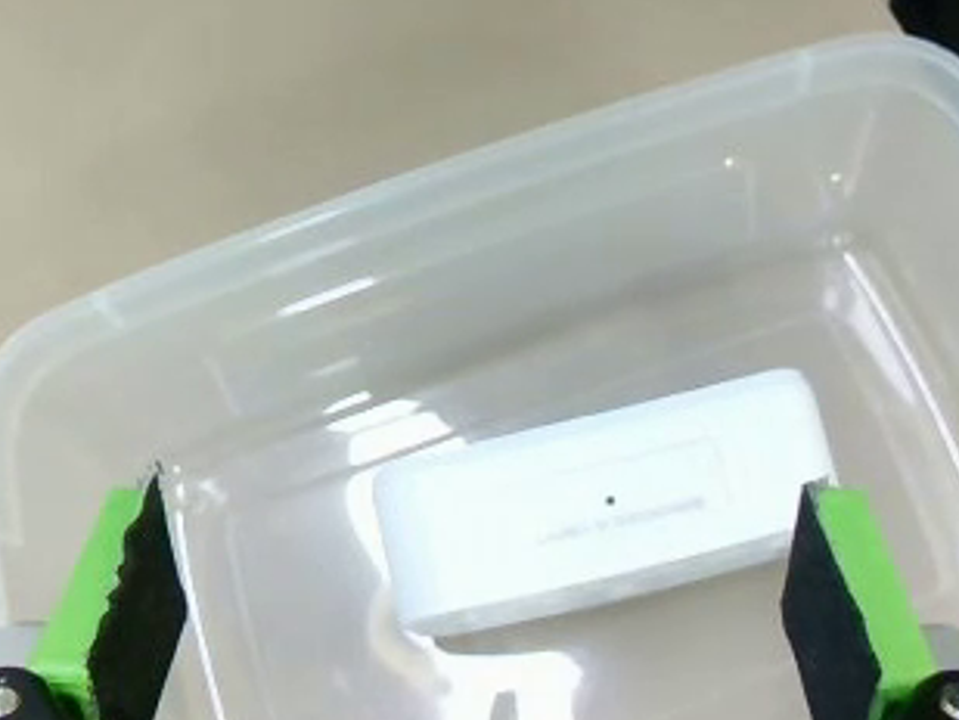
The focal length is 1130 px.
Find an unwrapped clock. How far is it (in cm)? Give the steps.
Location: (609, 541)
Edges: (386, 560), (830, 453)
Apparent span = √((830 − 386)² + (560 − 453)²) = 457 px
Real span ≈ 13.1 cm
Distance = focal length × real span / apparent span = 1130 × 13.1 / 457 = 32.4 cm
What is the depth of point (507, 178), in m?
0.334
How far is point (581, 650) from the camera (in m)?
0.353
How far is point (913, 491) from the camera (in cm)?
35.8
